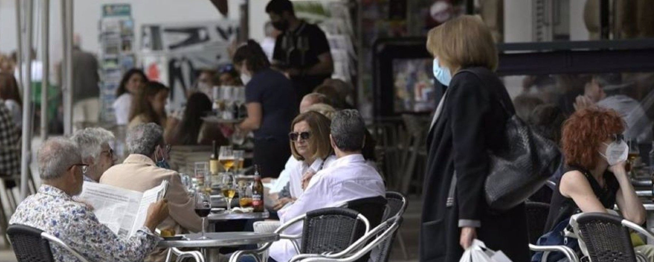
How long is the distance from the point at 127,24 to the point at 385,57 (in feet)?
56.7

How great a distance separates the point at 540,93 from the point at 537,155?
31.4 ft

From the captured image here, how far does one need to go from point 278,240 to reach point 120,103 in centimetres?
2025

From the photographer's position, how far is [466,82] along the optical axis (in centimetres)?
1208

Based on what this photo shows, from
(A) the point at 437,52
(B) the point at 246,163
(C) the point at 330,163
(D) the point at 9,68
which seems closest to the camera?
(A) the point at 437,52

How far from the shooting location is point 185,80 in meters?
54.0

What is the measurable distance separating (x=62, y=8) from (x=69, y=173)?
2013cm

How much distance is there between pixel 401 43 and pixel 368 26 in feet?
13.8

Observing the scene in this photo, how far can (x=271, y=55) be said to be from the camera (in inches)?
1272

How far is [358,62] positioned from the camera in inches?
1602

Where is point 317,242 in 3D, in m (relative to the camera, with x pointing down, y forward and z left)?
(0.49, 14.58, 0.04)

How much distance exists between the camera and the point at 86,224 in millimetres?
12686

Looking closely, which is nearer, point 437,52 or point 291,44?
point 437,52

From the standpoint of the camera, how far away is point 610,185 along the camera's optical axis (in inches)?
578

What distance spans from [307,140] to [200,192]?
1952mm

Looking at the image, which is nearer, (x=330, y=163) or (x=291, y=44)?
(x=330, y=163)

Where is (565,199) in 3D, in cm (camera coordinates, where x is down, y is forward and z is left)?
(30, 1459, -105)

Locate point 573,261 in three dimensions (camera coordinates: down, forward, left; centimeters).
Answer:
(55, 1391, -103)

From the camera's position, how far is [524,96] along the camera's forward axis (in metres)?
21.6

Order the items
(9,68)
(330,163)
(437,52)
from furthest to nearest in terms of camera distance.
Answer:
(9,68) > (330,163) > (437,52)

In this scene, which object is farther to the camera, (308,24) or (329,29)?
(329,29)

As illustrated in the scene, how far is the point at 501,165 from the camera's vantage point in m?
12.1

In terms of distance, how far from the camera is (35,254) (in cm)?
1273
